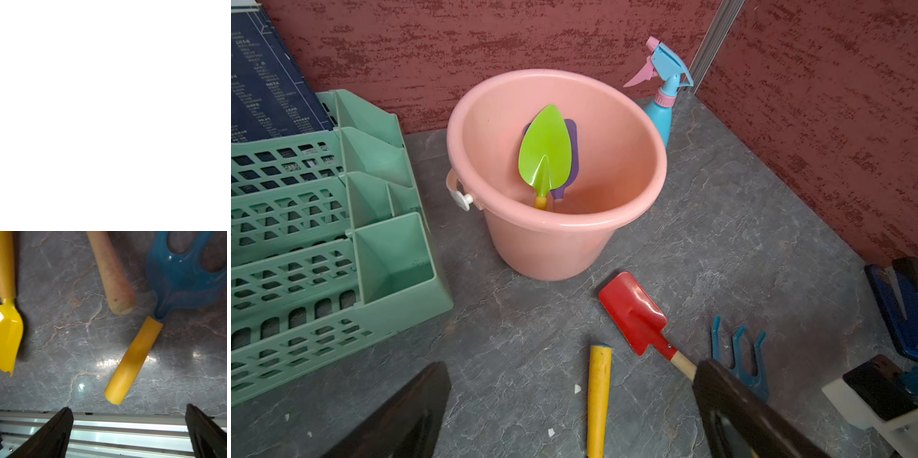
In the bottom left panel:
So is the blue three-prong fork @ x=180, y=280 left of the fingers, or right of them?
The blue three-prong fork @ x=180, y=280? right.
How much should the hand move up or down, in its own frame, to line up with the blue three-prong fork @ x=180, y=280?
Just 0.083 m up.
